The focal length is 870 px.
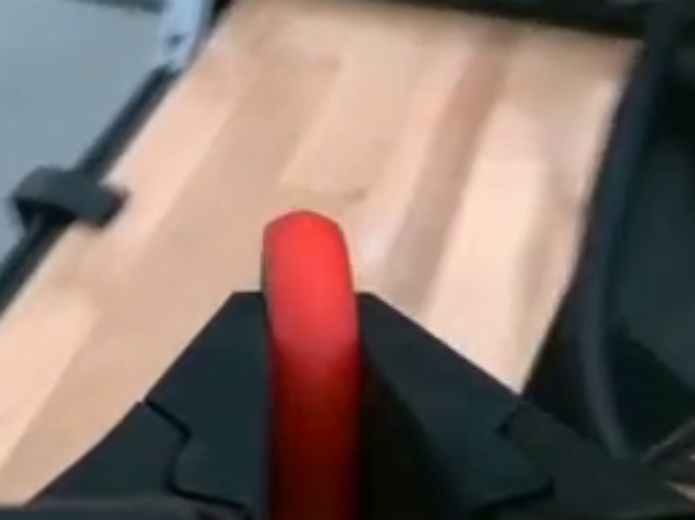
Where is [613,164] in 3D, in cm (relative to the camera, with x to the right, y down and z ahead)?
(4.4, -1.7, 15.4)

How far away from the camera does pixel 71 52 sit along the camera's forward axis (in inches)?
73.95

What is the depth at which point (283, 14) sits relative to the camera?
556 millimetres

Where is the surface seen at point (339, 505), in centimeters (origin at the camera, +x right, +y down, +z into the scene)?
(-0.1, 2.5, 9.1)

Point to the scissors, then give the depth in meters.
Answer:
(307, 274), 0.096 meters

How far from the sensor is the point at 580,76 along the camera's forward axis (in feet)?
1.686

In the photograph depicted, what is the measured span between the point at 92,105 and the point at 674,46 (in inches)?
68.60

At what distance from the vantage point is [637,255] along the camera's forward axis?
155 millimetres

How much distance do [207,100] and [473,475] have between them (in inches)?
17.90

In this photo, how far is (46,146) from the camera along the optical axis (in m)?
1.673

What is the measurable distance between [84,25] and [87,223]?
5.524 feet

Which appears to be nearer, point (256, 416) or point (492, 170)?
point (256, 416)

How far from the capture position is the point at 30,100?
1769 mm

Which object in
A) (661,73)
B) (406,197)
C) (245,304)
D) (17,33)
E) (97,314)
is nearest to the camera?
(245,304)

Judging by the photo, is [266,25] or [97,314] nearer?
[97,314]

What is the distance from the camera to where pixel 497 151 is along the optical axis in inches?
18.54

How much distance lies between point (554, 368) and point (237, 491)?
0.342ft

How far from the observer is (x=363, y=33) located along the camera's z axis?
540mm
